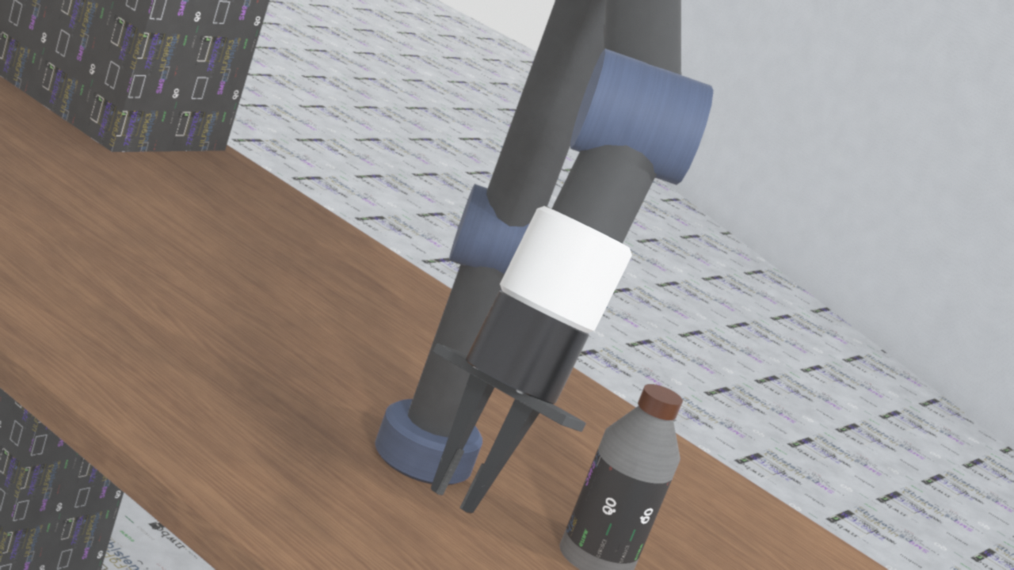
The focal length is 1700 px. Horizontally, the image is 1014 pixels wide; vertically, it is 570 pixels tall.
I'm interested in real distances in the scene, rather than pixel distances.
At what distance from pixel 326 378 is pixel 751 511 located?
0.38 metres

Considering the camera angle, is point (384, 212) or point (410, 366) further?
point (384, 212)

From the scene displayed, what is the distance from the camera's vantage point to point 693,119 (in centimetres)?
94.5

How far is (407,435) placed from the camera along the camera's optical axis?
127.8cm

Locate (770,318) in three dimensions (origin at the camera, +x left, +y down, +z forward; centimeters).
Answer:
(-70.5, 9.0, 455.5)

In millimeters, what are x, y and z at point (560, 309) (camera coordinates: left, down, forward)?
(-30, 14, 946)

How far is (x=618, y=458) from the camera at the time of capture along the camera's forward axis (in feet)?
3.99

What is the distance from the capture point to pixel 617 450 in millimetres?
1216

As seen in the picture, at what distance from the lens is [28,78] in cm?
179.5

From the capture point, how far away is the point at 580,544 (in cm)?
124.2

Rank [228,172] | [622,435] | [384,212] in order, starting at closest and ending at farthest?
1. [622,435]
2. [228,172]
3. [384,212]

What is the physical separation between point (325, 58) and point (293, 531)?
4466 millimetres

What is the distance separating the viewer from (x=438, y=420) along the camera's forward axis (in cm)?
128.3

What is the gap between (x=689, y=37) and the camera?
17.948 ft

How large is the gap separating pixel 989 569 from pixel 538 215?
2788mm

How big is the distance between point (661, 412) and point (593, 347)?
270.1 cm

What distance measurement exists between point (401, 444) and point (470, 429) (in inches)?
11.92

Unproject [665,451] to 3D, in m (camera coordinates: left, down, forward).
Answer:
(-0.113, 0.119, 1.217)

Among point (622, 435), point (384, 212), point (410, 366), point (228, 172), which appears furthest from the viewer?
point (384, 212)

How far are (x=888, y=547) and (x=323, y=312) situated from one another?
7.150 ft

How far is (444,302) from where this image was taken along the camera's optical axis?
1.65 meters

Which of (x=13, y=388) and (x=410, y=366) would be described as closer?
(x=13, y=388)

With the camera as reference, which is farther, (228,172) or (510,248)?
(228,172)
